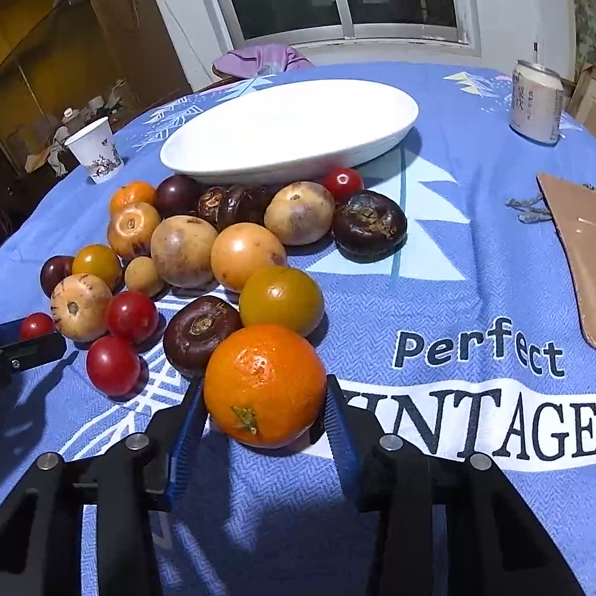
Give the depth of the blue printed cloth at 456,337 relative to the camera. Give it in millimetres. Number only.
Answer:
124
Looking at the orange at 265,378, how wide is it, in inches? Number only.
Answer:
1.7
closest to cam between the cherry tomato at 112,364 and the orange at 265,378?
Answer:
orange
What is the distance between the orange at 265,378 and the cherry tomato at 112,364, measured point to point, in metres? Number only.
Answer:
0.086
